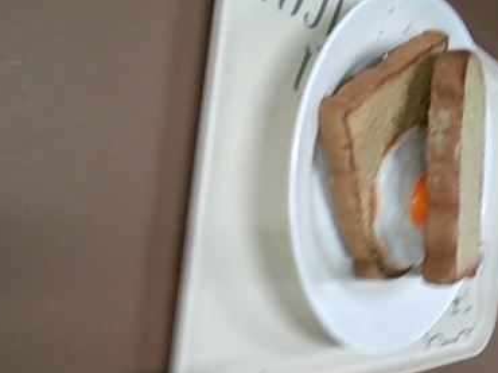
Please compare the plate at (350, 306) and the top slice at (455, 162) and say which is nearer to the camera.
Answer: top slice
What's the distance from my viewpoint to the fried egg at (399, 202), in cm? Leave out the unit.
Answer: 32.5
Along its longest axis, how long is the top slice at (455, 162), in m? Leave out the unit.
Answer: 0.134
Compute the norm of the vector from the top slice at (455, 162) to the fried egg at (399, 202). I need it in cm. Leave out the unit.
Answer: 4.6
